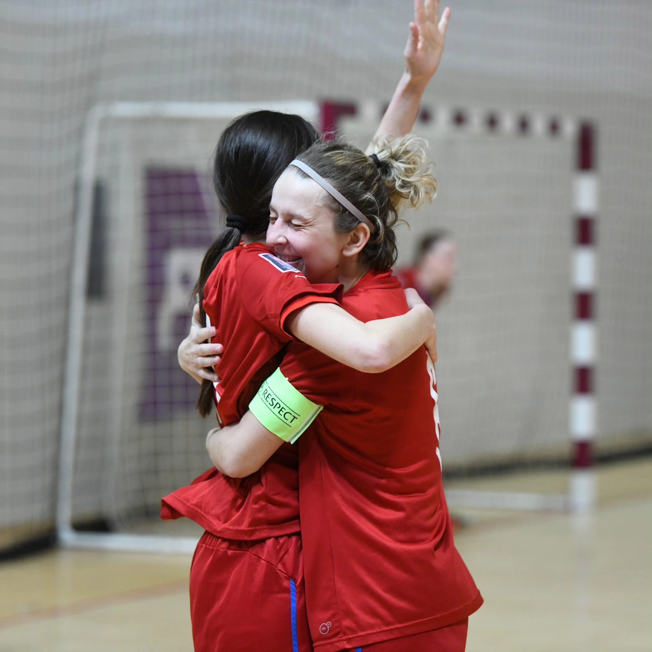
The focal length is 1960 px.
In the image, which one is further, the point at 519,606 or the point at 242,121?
the point at 519,606

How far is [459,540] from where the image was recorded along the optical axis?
955cm

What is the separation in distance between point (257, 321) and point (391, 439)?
29 centimetres

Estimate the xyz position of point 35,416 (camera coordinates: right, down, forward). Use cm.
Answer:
(-140, 44, 948)

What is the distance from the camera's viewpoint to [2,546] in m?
8.82

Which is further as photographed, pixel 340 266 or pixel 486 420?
pixel 486 420

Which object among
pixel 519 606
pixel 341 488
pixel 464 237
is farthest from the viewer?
pixel 464 237

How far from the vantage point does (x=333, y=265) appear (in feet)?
10.5

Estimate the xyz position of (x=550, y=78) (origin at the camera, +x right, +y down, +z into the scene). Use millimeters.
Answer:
(1517, -1673, 13250)

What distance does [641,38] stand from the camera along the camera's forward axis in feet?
45.0

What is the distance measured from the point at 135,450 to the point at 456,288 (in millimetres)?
3490

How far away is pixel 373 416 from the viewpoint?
3.05m

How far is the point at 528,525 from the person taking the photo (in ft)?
33.6

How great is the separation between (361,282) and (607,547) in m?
6.24

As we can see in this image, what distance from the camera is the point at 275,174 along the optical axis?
3.28 meters

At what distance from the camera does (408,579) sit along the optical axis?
120 inches

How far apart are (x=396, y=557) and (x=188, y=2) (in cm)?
766

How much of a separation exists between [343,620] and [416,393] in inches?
15.4

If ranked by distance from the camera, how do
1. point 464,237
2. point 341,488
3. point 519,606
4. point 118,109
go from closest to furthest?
point 341,488 < point 519,606 < point 118,109 < point 464,237

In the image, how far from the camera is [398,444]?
311 centimetres

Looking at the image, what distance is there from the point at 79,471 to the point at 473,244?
3896 mm

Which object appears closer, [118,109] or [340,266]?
[340,266]

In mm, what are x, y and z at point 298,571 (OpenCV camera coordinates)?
(-44, 386, 3086)
